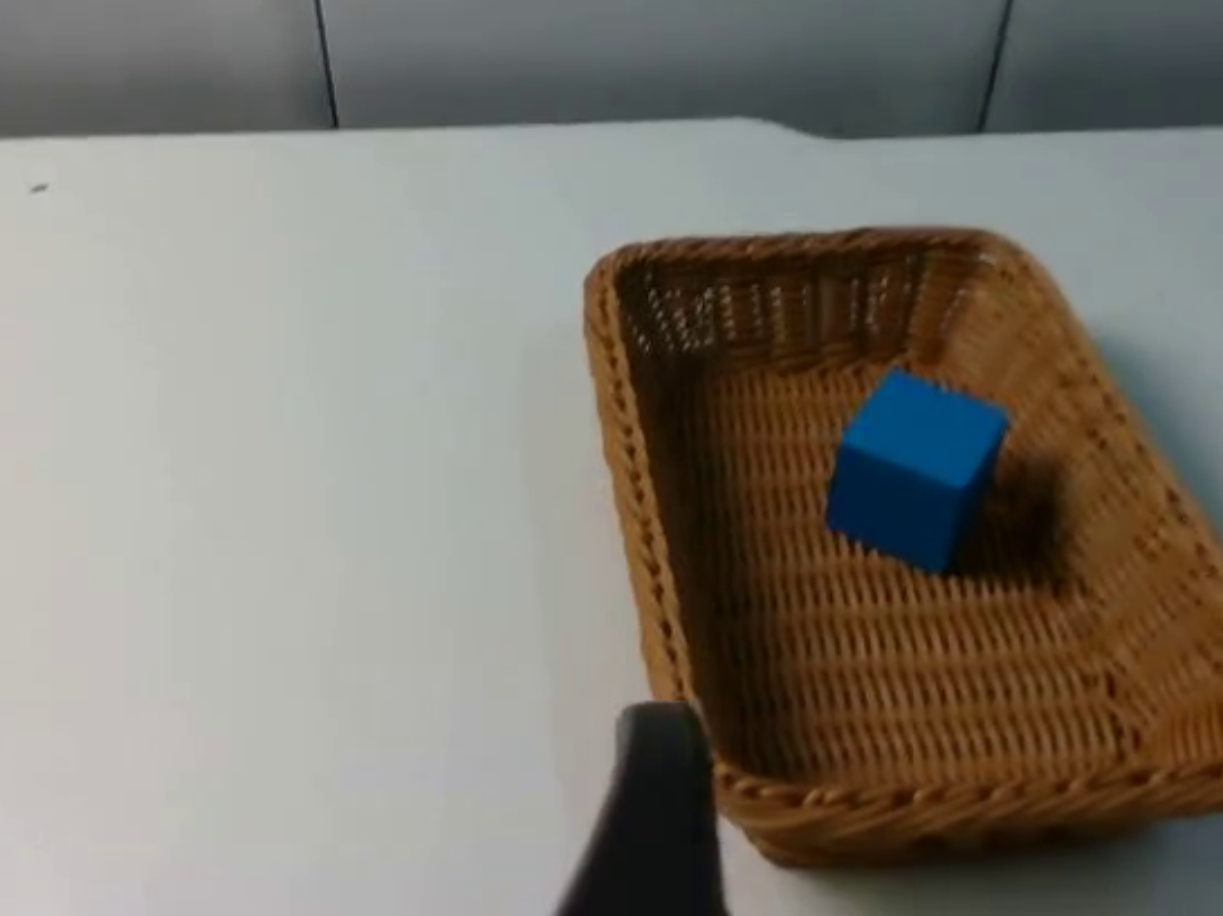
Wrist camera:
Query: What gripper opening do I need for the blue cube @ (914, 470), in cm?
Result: 5.3cm
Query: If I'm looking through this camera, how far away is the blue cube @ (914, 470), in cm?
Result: 50.8cm
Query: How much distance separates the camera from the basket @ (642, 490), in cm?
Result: 50.0cm
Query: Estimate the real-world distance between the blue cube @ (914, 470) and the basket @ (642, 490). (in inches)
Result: 4.0in
